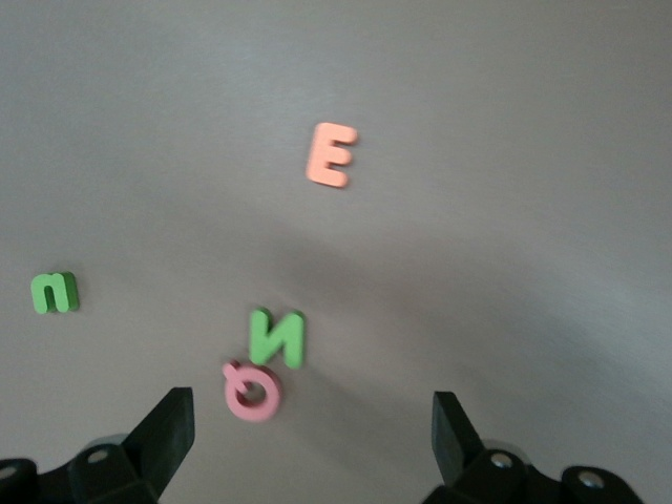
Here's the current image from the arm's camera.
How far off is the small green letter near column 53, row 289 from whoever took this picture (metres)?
0.243 metres
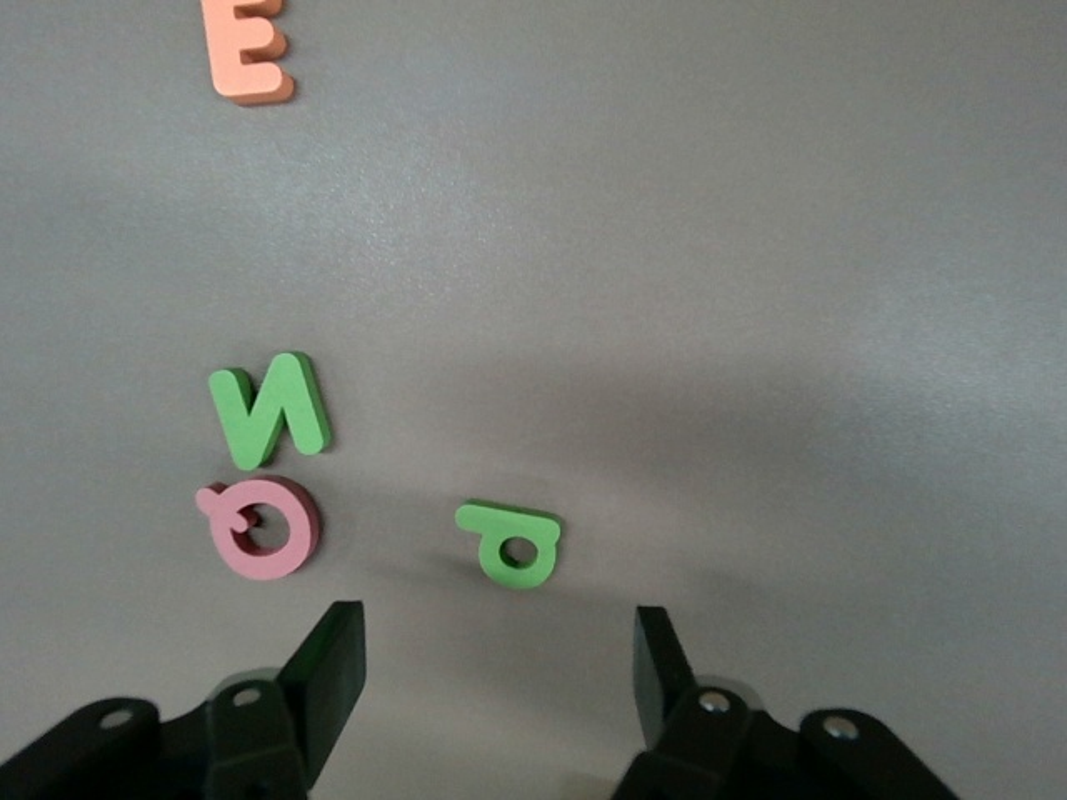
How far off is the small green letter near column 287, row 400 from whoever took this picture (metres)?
0.194 metres
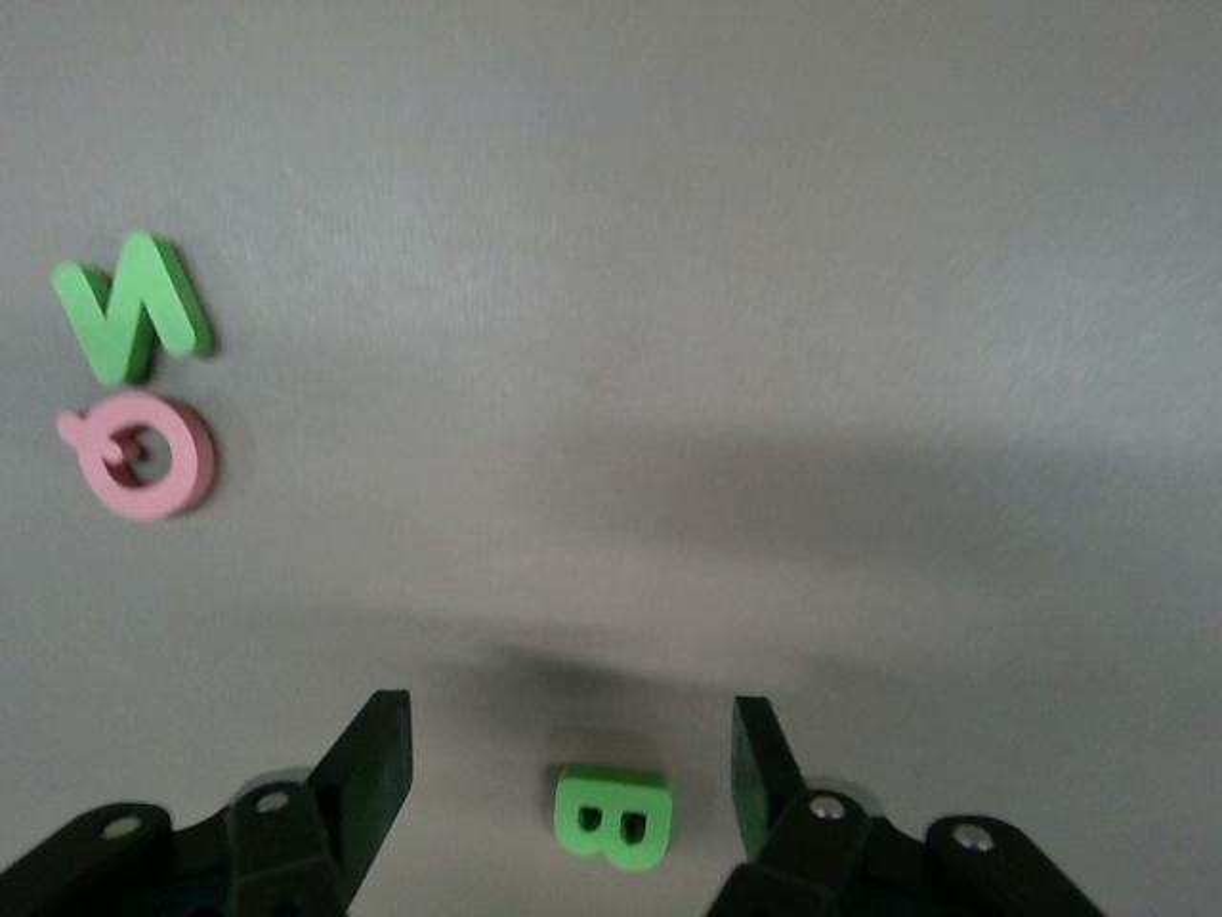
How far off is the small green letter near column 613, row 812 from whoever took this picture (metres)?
0.196 metres
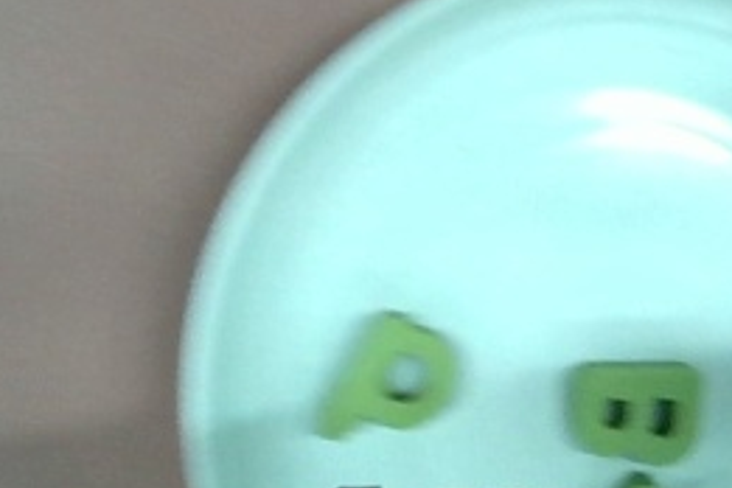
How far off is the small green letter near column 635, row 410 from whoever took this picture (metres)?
0.259 metres
